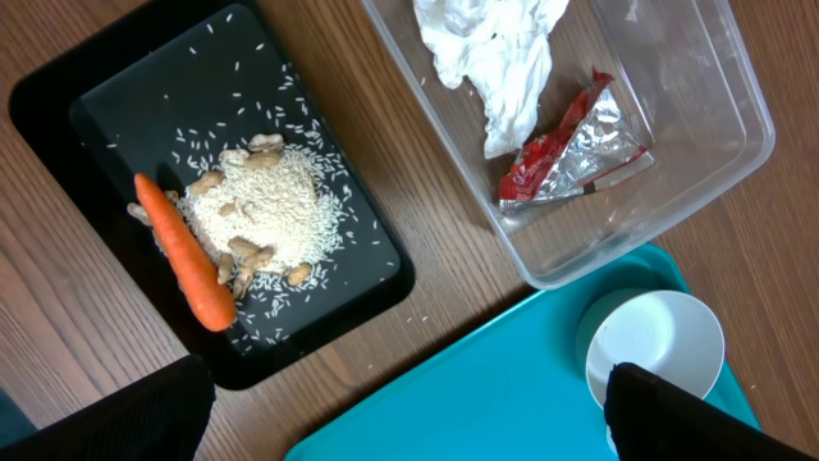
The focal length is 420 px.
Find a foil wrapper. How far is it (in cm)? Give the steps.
Position in the image: (581, 159)
Edge pixels: (500, 181), (624, 117)
Apparent size = sqrt((624 - 500)^2 + (181 - 117)^2) = 140 px
Actual size ≈ 10.8 cm
Distance = focal length * actual size / apparent size = 420 * 10.8 / 140 = 32.4 cm
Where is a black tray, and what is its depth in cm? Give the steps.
Position in the image: (146, 82)
Edge pixels: (112, 26), (309, 351)
Apparent size = sqrt((309 - 112)^2 + (351 - 26)^2) = 380 px
Actual size ≈ 27.6 cm
Distance = focal length * actual size / apparent size = 420 * 27.6 / 380 = 30.5 cm
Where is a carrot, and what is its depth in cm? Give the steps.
Position in the image: (209, 296)
Edge pixels: (150, 179), (224, 328)
Apparent size = sqrt((224 - 150)^2 + (328 - 179)^2) = 166 px
Actual size ≈ 12.8 cm
Distance = focal length * actual size / apparent size = 420 * 12.8 / 166 = 32.4 cm
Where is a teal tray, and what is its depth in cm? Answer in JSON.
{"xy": [493, 402], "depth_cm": 39.0}
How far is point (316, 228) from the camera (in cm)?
34.3
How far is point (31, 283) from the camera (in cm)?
34.0
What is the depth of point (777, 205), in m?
0.375
